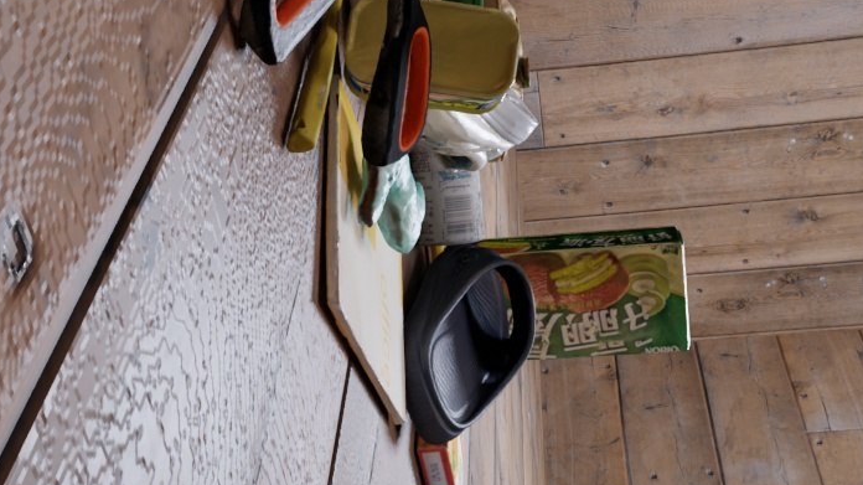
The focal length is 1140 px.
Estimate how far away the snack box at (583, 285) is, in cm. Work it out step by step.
Opposite edges: (477, 243), (678, 229)
Actual size across the view ≈ 20.1 cm
Size in pixels = √((678 - 477)² + (243 - 229)²) = 201 px
Depth = focal length × actual size / size in pixels = 1140 × 20.1 / 201 = 114.0 cm
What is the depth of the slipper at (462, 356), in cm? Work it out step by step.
Opposite edges: (448, 246), (448, 442)
Actual size across the view ≈ 15.4 cm
Size in pixels = 442 - 246 = 196 px
Depth = focal length × actual size / size in pixels = 1140 × 15.4 / 196 = 89.6 cm
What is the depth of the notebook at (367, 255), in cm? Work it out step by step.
Opposite edges: (340, 82), (397, 427)
Actual size across the view ≈ 21.5 cm
Size in pixels = √((397 - 340)² + (427 - 82)²) = 350 px
Depth = focal length × actual size / size in pixels = 1140 × 21.5 / 350 = 70.0 cm
